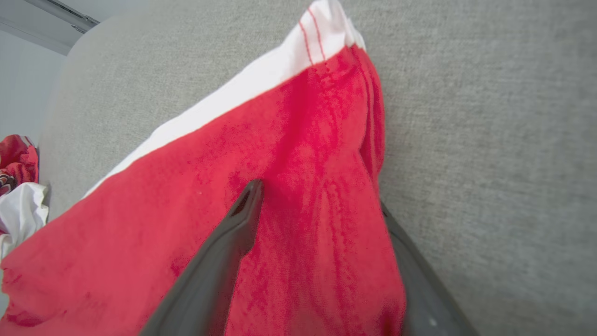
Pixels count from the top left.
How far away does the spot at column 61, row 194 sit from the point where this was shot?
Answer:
0.257m, roughly.
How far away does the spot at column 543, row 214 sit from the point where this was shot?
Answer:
0.074m, roughly.
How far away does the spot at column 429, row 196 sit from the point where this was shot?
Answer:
0.090m, roughly.
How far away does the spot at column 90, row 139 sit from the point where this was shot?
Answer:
0.240m, roughly.
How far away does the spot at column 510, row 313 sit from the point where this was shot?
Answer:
0.073m, roughly.
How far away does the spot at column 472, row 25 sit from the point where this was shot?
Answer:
0.098m, roughly.
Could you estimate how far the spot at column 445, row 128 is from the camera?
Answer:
0.093m, roughly.
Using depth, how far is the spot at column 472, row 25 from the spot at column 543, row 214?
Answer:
It's about 0.082m.
